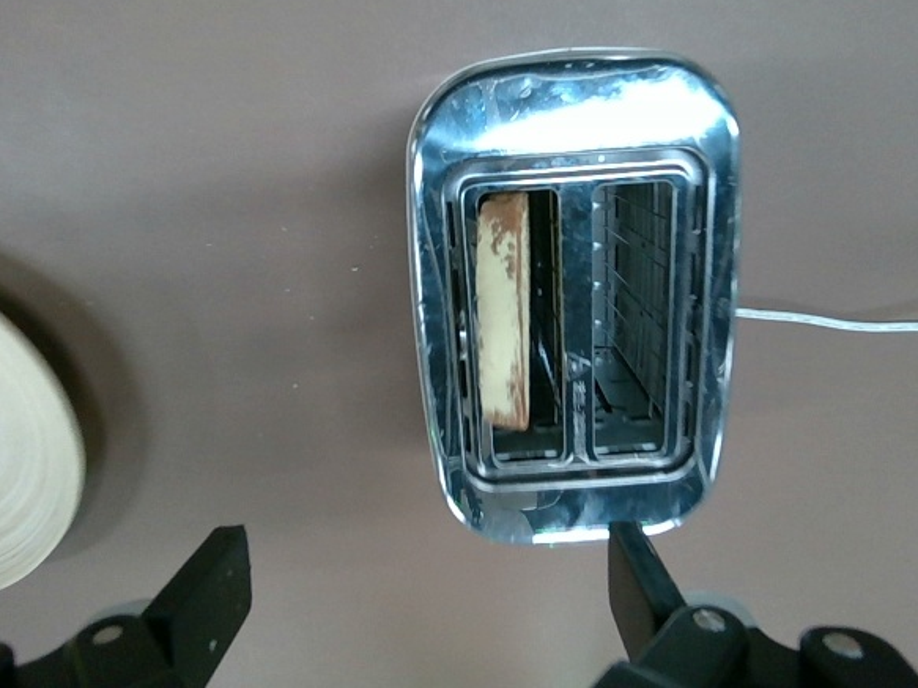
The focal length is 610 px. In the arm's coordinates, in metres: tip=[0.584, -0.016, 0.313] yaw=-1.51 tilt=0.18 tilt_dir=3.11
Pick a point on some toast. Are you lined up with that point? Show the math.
Toast: at (506, 312)
Where the gripper would land: (448, 356)
Error right in the picture ≈ 0.028 m
Error up in the picture ≈ 0.024 m
Picture right, in the arm's axes = (cos(yaw), sin(yaw)) = (cos(-1.51), sin(-1.51)) = (0.061, -0.998)
Picture up, in the arm's axes = (-sin(yaw), cos(yaw)) = (0.998, 0.061)
Move = error right · picture right + error up · picture up = 0.028 · (0.061, -0.998) + 0.024 · (0.998, 0.061) = (0.026, -0.026) m
New position = tip + move = (0.584, -0.016) + (0.026, -0.026) = (0.610, -0.042) m
Length of the move = √(0.026² + (-0.026)²) = 0.037 m
Lined up (within 0.02 m)? 0.037 ≥ 0.02, so no
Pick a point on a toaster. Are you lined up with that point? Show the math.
Toaster: at (577, 122)
Where the gripper would land: (448, 356)
Error right in the picture ≈ 0.057 m
Error up in the picture ≈ 0.108 m
Picture right, in the arm's axes = (cos(yaw), sin(yaw)) = (cos(-1.51), sin(-1.51)) = (0.061, -0.998)
Picture up, in the arm's axes = (-sin(yaw), cos(yaw)) = (0.998, 0.061)
Move = error right · picture right + error up · picture up = 0.057 · (0.061, -0.998) + 0.108 · (0.998, 0.061) = (0.111, -0.050) m
New position = tip + move = (0.584, -0.016) + (0.111, -0.050) = (0.695, -0.066) m
Length of the move = √(0.111² + (-0.050)²) = 0.122 m
Lined up (within 0.02 m)? 0.122 ≥ 0.02, so no
